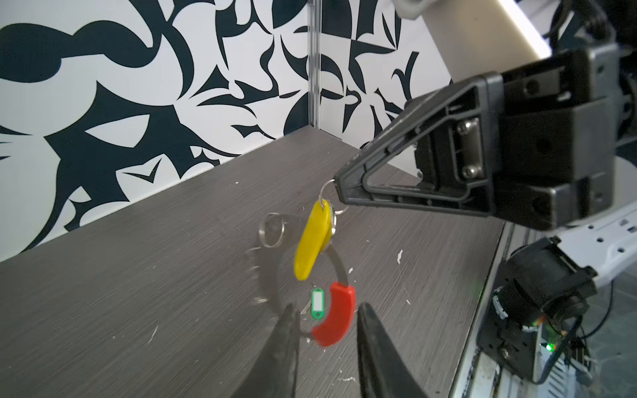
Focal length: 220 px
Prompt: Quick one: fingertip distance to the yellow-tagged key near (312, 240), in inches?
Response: About 1.5 in.

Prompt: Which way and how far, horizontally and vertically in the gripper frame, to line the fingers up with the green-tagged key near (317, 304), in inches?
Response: 0.5 in to the left / 9.9 in down.

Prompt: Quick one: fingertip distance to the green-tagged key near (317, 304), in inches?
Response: About 12.7 in.

